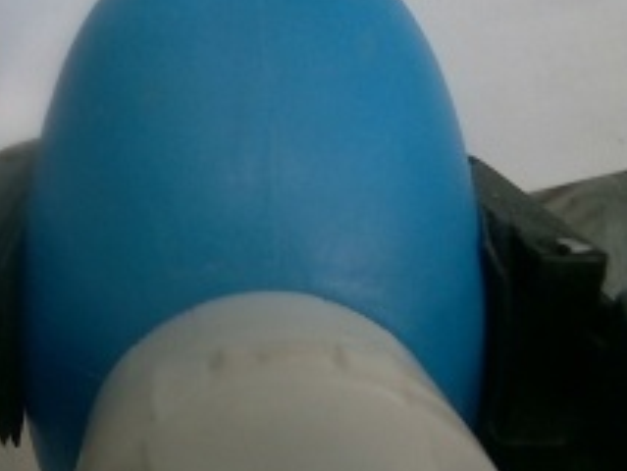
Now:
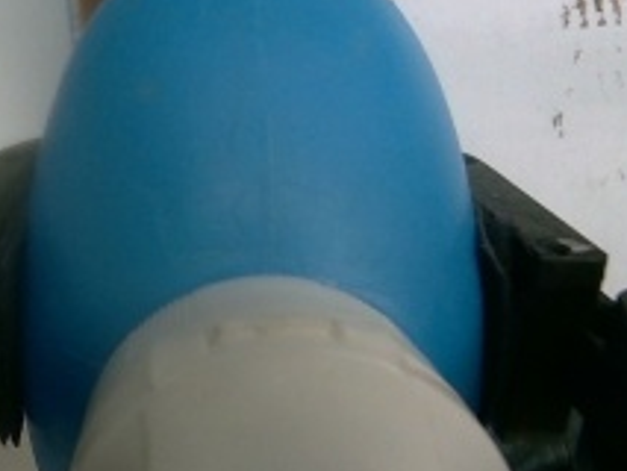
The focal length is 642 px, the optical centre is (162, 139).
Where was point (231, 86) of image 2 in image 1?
moved
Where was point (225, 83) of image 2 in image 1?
moved
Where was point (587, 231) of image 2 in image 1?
hidden
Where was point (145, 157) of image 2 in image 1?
moved
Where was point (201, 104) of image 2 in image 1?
moved
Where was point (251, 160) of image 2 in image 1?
moved
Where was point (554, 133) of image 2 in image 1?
hidden
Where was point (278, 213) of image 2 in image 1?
moved
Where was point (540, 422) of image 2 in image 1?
on the gripper
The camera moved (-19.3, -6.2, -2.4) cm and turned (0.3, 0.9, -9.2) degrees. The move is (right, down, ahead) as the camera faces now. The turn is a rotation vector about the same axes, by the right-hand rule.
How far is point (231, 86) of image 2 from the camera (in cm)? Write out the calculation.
In image 1: it moved, so can't triangulate
Estimated depth ≈ 7.6 cm
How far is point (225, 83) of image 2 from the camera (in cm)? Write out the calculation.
In image 1: it moved, so can't triangulate
Estimated depth ≈ 7.6 cm
